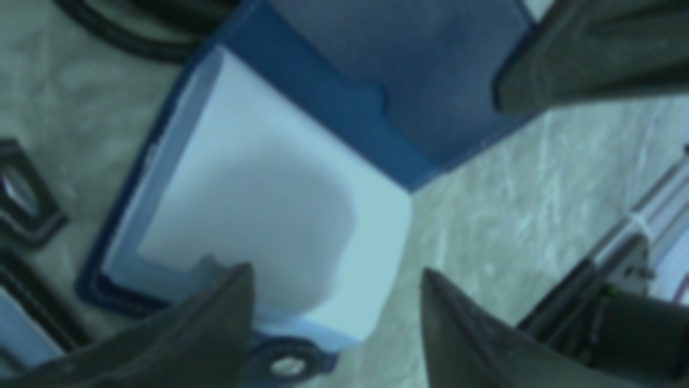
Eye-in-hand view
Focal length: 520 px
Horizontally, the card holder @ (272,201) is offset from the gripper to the left.
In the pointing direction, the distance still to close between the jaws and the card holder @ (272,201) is 2.1 cm.
